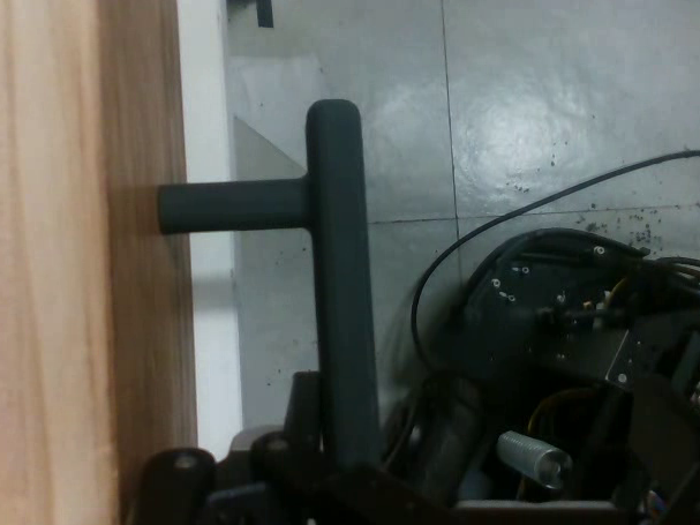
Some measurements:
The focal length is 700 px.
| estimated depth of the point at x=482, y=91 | 38.6 inches |
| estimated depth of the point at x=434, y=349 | 31.7 inches |
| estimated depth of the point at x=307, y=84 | 38.1 inches |
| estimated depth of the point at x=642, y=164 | 38.7 inches |
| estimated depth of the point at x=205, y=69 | 11.1 inches |
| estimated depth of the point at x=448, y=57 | 38.6 inches |
